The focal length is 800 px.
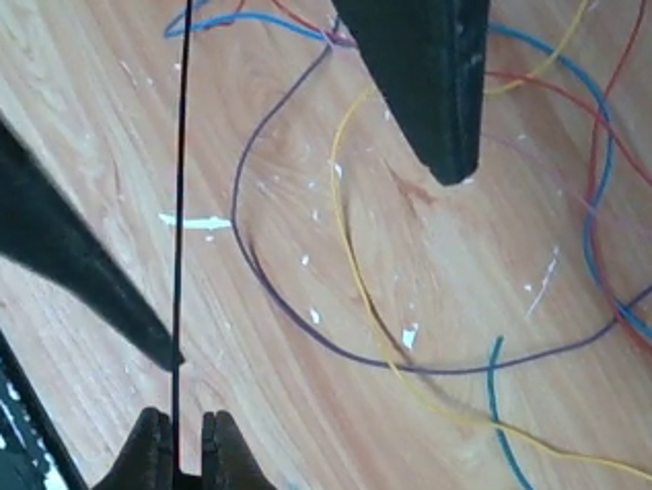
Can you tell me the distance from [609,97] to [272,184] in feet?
0.495

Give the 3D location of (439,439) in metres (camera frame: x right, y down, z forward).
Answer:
(0.051, 0.089, 0.371)

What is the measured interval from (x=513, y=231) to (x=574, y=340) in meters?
0.055

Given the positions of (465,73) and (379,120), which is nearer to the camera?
(465,73)

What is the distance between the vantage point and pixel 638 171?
1.221 feet

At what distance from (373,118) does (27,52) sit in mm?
169

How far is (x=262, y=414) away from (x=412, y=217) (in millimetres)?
114

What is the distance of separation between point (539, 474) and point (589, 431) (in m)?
0.029

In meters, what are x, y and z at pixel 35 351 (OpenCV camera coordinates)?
(-0.142, 0.051, 0.375)

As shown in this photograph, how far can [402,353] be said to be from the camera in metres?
0.373

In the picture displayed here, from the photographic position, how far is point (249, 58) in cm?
38.0

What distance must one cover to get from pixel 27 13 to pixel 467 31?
305mm

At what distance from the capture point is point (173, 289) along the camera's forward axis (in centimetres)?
37.6

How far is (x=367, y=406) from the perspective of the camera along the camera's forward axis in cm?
37.2

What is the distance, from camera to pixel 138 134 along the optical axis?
0.379m

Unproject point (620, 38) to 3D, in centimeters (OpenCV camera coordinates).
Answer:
(12.5, -8.8, 37.9)

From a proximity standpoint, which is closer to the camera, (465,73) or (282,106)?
(465,73)

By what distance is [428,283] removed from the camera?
1.229 feet

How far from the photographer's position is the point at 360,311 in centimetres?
37.4

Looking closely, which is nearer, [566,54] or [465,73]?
[465,73]

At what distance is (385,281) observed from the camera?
1.230ft
